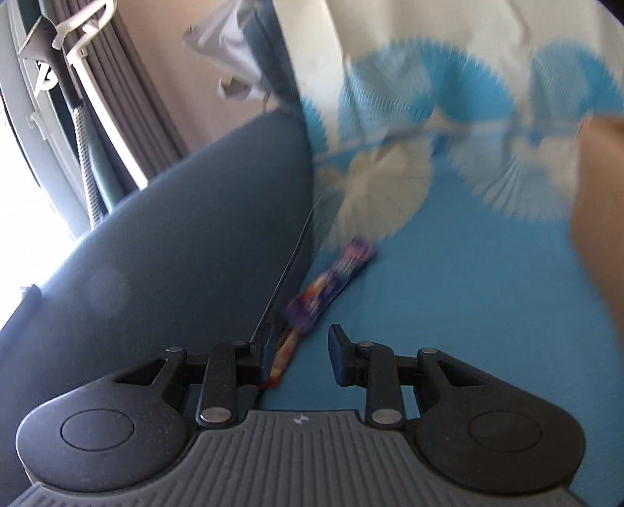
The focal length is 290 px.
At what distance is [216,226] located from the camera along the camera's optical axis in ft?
0.727

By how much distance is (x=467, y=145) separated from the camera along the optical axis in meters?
0.314

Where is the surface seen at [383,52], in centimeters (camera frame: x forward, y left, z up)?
(32.1, -11.4, 29.6)

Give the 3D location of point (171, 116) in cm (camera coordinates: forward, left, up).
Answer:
(75.3, 40.9, 44.9)

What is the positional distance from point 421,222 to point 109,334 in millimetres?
309

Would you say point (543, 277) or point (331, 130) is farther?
point (331, 130)

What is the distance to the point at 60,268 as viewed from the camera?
148mm

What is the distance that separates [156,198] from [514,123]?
435 mm

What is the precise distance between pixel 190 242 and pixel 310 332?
13.5cm

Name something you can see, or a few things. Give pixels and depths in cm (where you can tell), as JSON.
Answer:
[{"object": "purple snack bar", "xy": [332, 273], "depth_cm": 27.7}, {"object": "blue patterned sheet", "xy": [449, 312], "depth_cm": 21.6}, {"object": "white rack", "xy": [78, 47]}]

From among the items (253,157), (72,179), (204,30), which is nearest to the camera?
(253,157)

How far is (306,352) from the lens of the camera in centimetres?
24.7

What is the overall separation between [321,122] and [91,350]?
38.8 centimetres

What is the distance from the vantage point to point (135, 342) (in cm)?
13.8

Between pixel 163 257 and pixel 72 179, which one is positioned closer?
pixel 163 257

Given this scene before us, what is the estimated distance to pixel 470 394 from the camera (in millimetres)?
62

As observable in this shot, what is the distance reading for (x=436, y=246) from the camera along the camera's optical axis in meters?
0.277

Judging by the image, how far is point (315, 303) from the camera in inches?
10.13
